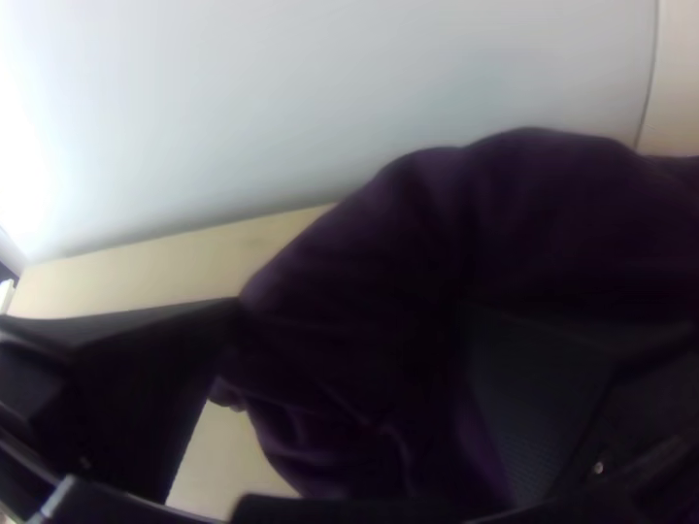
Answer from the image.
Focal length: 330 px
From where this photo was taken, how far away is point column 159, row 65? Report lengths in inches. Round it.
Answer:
13 in
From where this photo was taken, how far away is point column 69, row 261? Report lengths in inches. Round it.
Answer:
21 in
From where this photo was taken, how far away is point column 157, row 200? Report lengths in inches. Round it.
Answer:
21 in
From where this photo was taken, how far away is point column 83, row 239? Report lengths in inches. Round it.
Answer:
26 in
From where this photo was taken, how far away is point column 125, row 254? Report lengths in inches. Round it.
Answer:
19 in
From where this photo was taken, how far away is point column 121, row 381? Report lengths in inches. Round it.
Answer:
2 in
